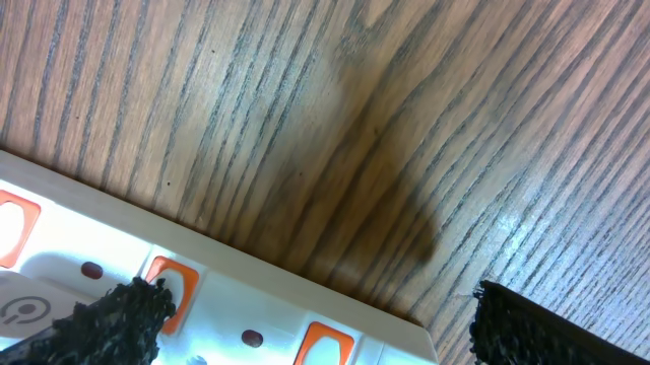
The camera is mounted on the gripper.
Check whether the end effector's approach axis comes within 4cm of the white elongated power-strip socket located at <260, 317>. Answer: Yes.
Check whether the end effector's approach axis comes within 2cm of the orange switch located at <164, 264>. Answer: No.
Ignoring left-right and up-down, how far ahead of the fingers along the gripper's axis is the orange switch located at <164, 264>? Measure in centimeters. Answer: Approx. 1.2cm.
